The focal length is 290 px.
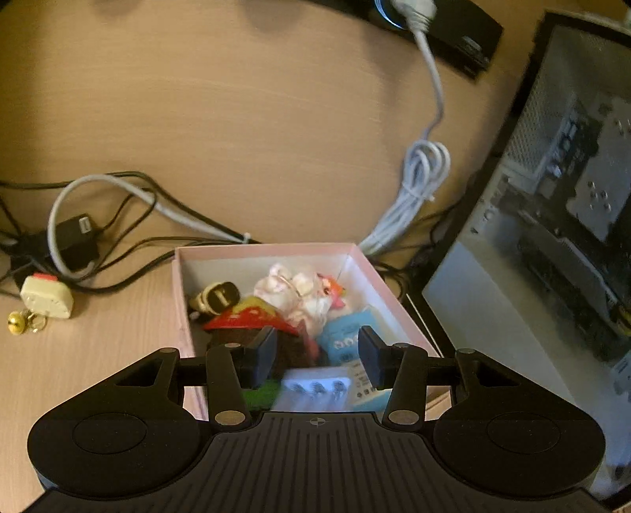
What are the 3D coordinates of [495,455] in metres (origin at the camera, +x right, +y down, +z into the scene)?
(0.037, 0.041, 0.044)

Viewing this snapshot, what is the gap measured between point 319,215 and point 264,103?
150 millimetres

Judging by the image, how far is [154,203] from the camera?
249 mm

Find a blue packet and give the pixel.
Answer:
(347,339)

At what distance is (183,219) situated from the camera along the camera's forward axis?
282 mm

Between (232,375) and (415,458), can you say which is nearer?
(415,458)

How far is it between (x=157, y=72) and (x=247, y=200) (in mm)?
171

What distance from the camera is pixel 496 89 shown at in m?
0.281

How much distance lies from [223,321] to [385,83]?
274 mm

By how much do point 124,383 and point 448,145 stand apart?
0.381 meters

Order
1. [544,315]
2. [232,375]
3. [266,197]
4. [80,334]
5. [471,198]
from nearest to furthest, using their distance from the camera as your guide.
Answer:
[232,375]
[80,334]
[544,315]
[471,198]
[266,197]

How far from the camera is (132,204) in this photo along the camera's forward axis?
0.278 metres

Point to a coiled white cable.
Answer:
(418, 186)

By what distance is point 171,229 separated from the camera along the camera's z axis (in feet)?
1.028

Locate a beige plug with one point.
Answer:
(47, 300)

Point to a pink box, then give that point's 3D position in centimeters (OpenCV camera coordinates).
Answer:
(182, 300), at (-10.0, 2.9, 20.1)

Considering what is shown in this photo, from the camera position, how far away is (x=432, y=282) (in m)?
0.336

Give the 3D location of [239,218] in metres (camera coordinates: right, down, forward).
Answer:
(-0.088, -0.049, 0.327)

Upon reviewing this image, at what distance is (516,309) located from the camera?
22.9 cm

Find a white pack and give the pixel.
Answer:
(316, 389)

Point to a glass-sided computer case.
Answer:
[552, 197]

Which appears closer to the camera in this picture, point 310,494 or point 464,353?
point 310,494

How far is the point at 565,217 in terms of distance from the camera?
8.65 inches
